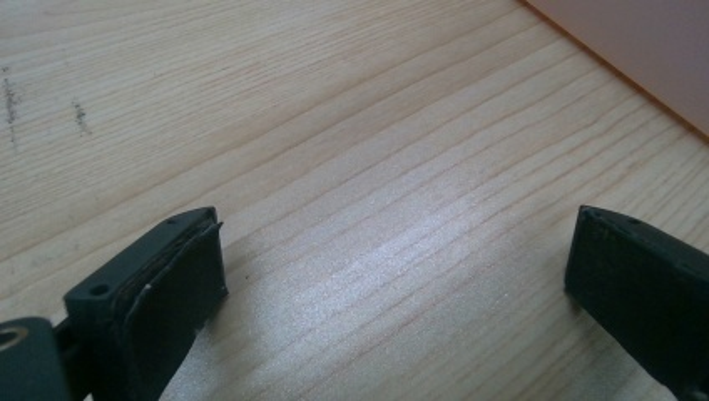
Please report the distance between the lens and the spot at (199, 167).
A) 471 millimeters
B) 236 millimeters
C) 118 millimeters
C

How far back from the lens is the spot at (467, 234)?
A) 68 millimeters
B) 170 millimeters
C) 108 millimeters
C

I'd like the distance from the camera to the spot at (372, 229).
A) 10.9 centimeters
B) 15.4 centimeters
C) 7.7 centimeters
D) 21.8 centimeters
A

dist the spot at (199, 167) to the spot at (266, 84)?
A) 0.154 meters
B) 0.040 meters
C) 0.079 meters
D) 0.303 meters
B

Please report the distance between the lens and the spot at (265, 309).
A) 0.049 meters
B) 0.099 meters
B

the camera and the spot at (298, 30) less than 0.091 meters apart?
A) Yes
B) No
B

